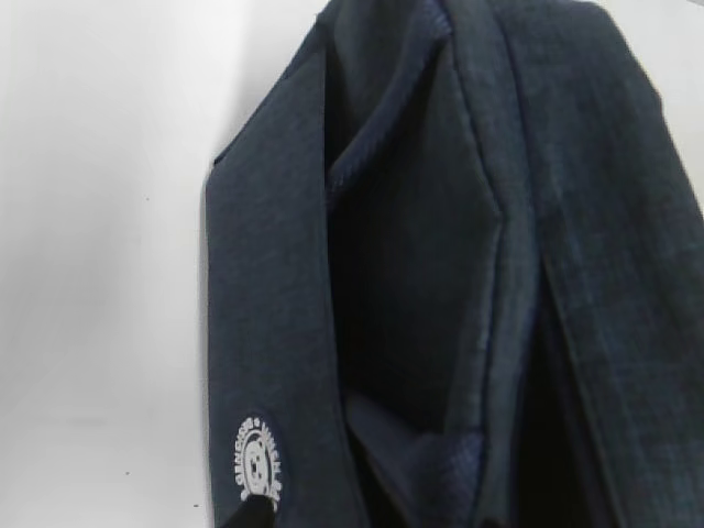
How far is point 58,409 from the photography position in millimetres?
257

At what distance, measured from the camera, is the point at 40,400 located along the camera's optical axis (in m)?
0.256

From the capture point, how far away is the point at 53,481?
9.77 inches

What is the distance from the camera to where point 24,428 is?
0.824 feet

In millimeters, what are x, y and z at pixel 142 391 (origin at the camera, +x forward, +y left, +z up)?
(271, 104, -72)

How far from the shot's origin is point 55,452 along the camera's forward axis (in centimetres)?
25.2

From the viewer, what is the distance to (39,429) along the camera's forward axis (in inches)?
9.95

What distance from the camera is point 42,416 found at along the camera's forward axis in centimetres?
25.5

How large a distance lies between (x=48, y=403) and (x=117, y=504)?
57 mm

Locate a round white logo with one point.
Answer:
[259, 466]

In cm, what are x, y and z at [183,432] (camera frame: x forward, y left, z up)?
(27.2, 8.4, -9.3)

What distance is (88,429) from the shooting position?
259 mm
